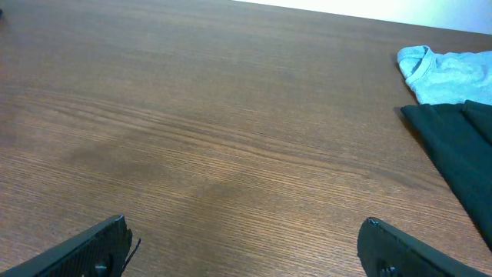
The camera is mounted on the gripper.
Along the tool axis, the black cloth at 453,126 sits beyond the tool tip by 21 cm.
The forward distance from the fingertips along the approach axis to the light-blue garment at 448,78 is 31 cm.
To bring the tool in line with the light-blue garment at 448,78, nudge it right.
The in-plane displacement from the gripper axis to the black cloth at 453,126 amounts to 25 cm right and 4 cm down.
